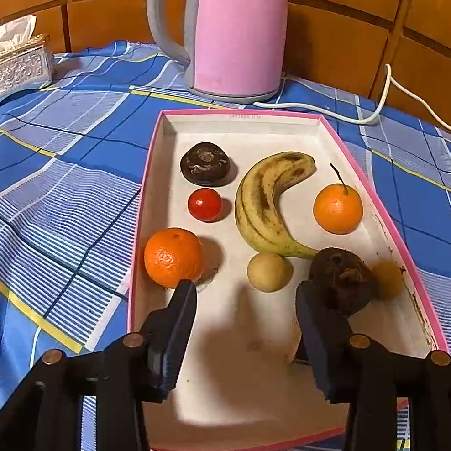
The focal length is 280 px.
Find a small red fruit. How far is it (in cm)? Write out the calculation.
Pixel: (205, 202)
Edge pixels: (187, 205), (221, 205)
Span in pixels = 221 − 187 = 34 px
Actual span ≈ 2.5 cm
Depth = focal length × actual span / span in pixels = 280 × 2.5 / 34 = 20.6 cm
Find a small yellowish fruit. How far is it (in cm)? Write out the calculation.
Pixel: (268, 272)
Edge pixels: (269, 252), (269, 291)
Span in pixels = 291 − 252 = 39 px
Actual span ≈ 2.5 cm
Depth = focal length × actual span / span in pixels = 280 × 2.5 / 39 = 17.9 cm
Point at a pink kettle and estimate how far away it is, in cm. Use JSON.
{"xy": [235, 17], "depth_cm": 27.6}
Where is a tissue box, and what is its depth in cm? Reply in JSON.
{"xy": [24, 66], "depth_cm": 34.9}
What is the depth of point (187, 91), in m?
0.384
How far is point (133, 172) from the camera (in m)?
0.255
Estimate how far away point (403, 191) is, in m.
0.287
